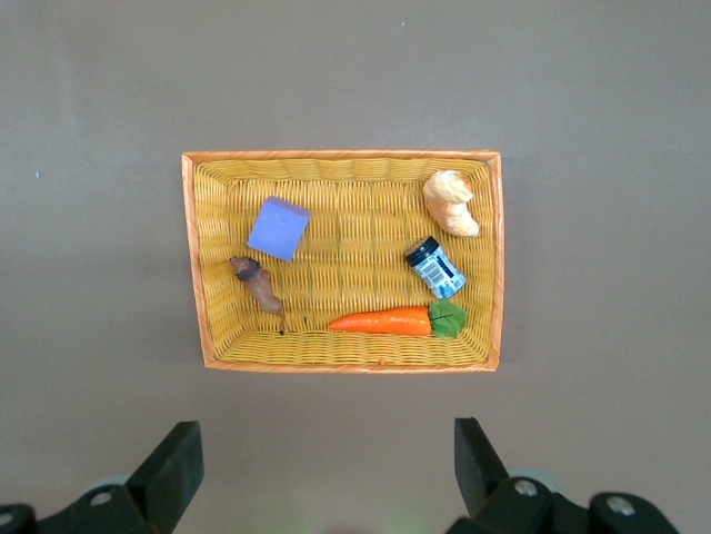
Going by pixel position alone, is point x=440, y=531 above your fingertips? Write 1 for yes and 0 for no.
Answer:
0
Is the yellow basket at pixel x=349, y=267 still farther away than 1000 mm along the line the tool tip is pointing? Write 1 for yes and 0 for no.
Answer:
0
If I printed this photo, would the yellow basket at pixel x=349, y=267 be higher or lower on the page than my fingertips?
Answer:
higher
